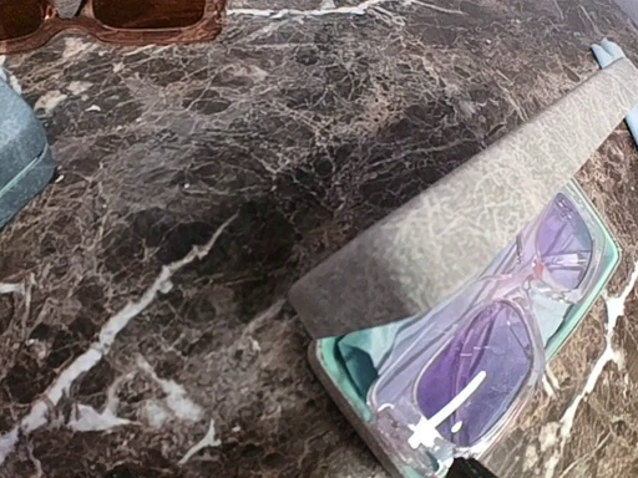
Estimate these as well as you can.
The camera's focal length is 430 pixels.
* **the point at (368, 301) vs the point at (280, 385) closest:** point at (368, 301)
* **camera range to the point at (263, 436) (centimeters):** 12.6
* **camera-to-point at (515, 437) distance (centimeters):** 14.8
* **distance camera to the point at (171, 462) (centimeters):** 11.5
* **nearest to cam (the point at (355, 329)|the point at (398, 101)):** point at (355, 329)
* **line length the point at (263, 436) to the point at (368, 301) (centimeters):** 7.4
